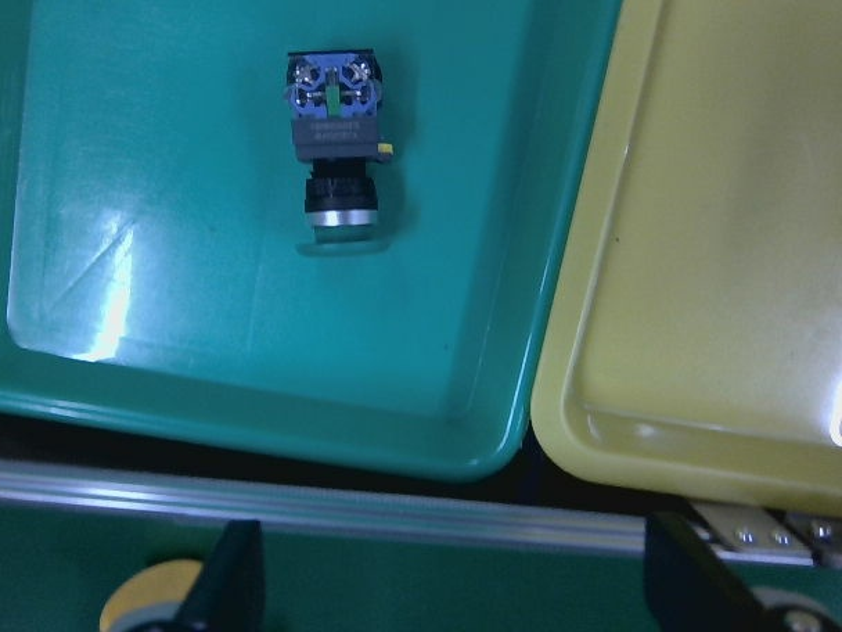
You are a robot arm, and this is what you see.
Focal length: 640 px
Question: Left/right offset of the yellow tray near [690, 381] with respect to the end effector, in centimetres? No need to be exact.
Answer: Something like 12 centimetres to the right.

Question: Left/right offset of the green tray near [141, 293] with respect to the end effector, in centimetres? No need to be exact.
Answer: Something like 13 centimetres to the left.

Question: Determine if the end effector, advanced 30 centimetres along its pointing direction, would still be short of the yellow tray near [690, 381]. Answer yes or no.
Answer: no

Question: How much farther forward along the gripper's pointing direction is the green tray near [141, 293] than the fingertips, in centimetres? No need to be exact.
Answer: 13 centimetres.

